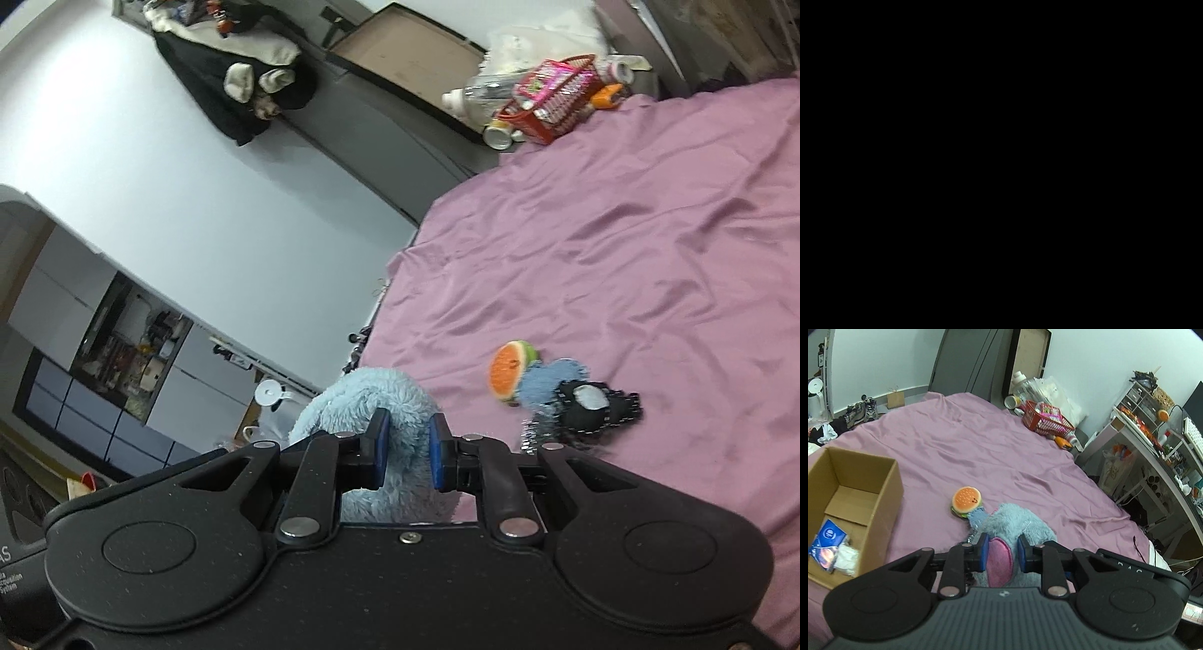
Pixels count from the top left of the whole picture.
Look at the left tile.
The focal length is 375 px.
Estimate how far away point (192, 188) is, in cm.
120.4
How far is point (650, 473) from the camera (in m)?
0.200
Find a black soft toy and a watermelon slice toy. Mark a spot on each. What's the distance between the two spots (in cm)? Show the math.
Black soft toy: at (595, 411), depth ≈ 23.7 cm
Watermelon slice toy: at (513, 370), depth ≈ 32.5 cm
Gap across the image ≈ 4.4 cm
Depth gap = 32.5 − 23.7 = 8.8 cm
Distance = √(gap across the image² + depth gap²) = √(4.4² + 8.8²) = 9.8 cm
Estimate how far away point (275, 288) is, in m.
1.418
